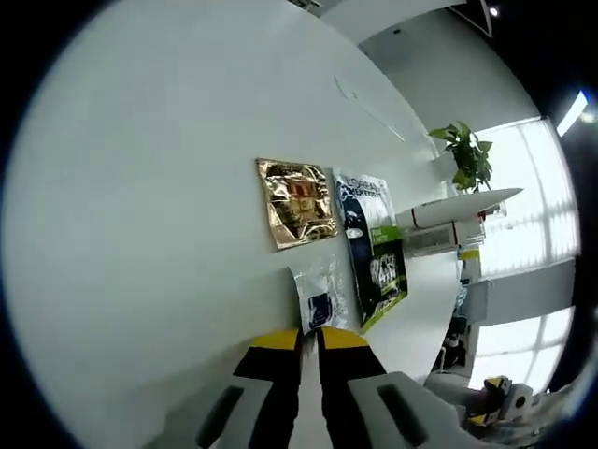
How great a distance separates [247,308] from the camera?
4.05 inches

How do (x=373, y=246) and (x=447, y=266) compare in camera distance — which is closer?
(x=373, y=246)

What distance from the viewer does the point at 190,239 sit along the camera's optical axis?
89 mm

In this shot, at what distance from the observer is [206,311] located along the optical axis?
87 millimetres

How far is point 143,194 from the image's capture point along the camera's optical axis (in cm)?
7.4

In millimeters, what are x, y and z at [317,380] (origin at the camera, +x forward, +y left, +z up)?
(122, -7, -110)

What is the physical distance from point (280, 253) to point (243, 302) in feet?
0.129

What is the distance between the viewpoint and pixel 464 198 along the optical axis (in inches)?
6.55

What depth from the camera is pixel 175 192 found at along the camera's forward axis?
0.086 metres

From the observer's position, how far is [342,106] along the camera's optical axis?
232mm

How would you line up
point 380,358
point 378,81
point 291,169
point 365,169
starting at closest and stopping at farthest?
point 291,169
point 380,358
point 365,169
point 378,81

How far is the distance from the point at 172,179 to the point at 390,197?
9.53 inches

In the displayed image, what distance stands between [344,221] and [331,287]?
0.188 feet

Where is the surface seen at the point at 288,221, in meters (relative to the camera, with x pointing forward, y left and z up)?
(0.131, 0.013, 0.010)

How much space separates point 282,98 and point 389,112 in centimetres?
40.5

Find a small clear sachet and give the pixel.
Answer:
(320, 297)

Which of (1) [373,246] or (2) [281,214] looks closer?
(2) [281,214]

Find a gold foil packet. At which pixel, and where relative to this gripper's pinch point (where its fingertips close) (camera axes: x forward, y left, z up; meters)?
[296,202], offset (0.015, 0.006, 0.075)

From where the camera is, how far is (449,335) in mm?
1335
